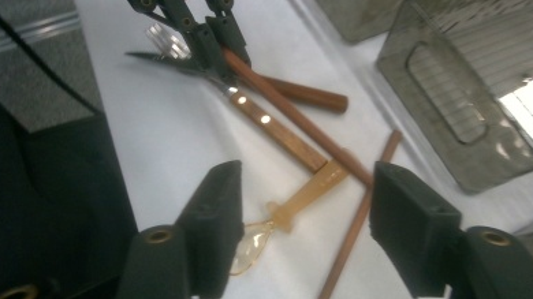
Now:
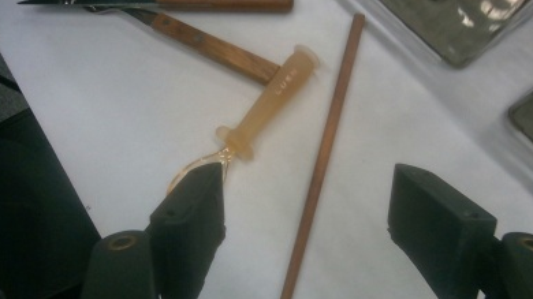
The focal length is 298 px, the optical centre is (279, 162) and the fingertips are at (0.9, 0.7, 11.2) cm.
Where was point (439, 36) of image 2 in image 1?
[457, 164]
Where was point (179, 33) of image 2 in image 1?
[251, 111]
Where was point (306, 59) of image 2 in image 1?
[350, 160]
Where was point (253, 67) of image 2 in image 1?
[306, 156]
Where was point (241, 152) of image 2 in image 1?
[281, 224]
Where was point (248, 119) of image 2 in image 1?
[293, 199]
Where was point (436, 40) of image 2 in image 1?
[455, 167]
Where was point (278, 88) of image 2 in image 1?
[323, 181]
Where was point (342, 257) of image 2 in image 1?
out of view
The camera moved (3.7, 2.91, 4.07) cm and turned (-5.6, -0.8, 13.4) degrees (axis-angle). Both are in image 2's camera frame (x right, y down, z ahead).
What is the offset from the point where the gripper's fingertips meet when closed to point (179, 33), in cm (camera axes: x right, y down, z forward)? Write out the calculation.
In image 1: (251, 111)
Lens distortion: small
With the camera's turn undone = (251, 111) rotated by (5.6, 0.8, -13.4) degrees = (240, 88)
Shift in x = 240 - 179 = 61 px
Pixels from centre = 240 - 279 = -39 px
Depth = (focal length · move right - pixels from centre · move ahead) / shift = (298 · 3.7 - (-39) · 4.07) / 61 = (1102.6 - (-158.73)) / 61 = 1261.33 / 61 = 20.7 cm
Right of the camera = (x - centre x) · depth / focal length = (179 - 279) · 20.7 / 298 = -6.9 cm
Down from the camera = (y - centre y) · depth / focal length = (33 - 162) · 20.7 / 298 = -9.0 cm
Offset = (right, down, depth) - fingertips = (-6.9, -9.0, 20.7) - (0.9, 0.7, 11.2) = (-7.8, -9.7, 9.5) cm
Between the fingers? no
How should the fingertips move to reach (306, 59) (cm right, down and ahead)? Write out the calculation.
In image 1: (350, 160)
Lens distortion: small
With the camera's turn undone = (350, 160) rotated by (5.6, 0.8, -13.4) degrees = (349, 114)
Shift in y = 114 - 59 = 55 px
Pixels from centre = 114 - 162 = -48 px
Depth = (focal length · move down - pixels from centre · move ahead) / shift = (298 · 2.91 - (-48) · 4.07) / 55 = (867.18 - (-195.36)) / 55 = 1062.54 / 55 = 19.3 cm
Right of the camera = (x - centre x) · depth / focal length = (306 - 279) · 19.3 / 298 = 1.7 cm
Down from the camera = (y - centre y) · depth / focal length = (59 - 162) · 19.3 / 298 = -6.7 cm
Offset = (right, down, depth) - fingertips = (1.7, -6.7, 19.3) - (0.9, 0.7, 11.2) = (0.8, -7.4, 8.1) cm
Between the fingers? no
